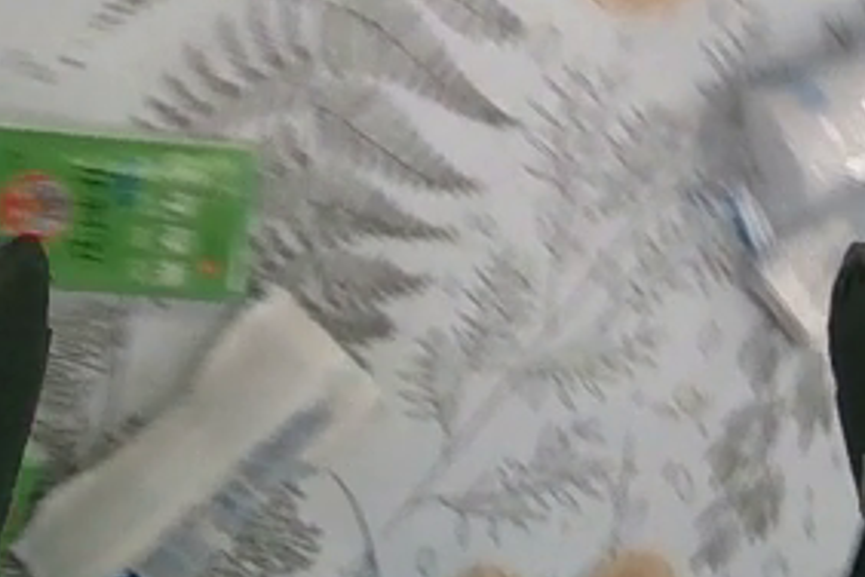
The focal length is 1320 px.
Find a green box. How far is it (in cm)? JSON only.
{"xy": [130, 204], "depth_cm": 28.4}
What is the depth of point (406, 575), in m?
0.330
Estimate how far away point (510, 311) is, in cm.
32.8
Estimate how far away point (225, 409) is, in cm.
30.2
